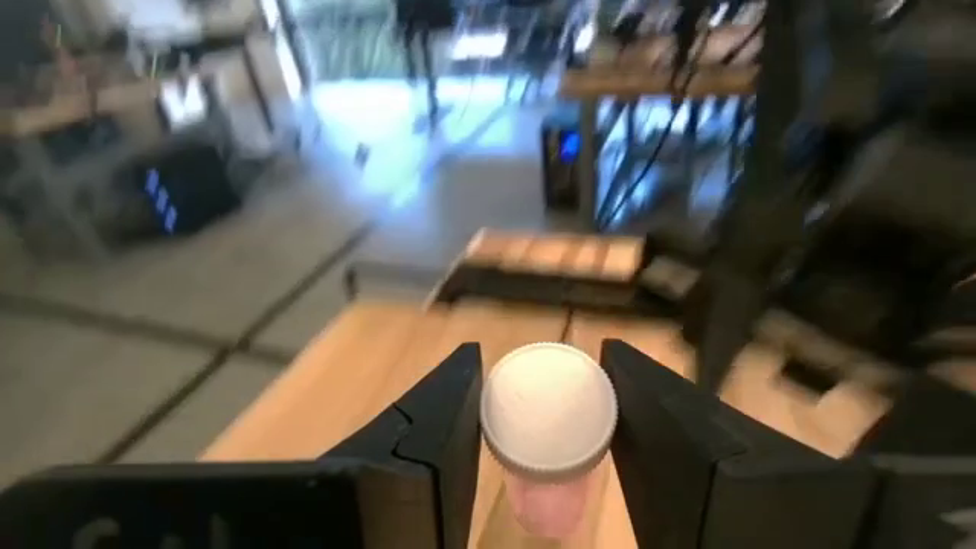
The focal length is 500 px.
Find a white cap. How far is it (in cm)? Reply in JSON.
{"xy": [546, 395], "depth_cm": 9.2}
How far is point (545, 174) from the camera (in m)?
2.62
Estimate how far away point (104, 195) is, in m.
2.78
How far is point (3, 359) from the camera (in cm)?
205.6
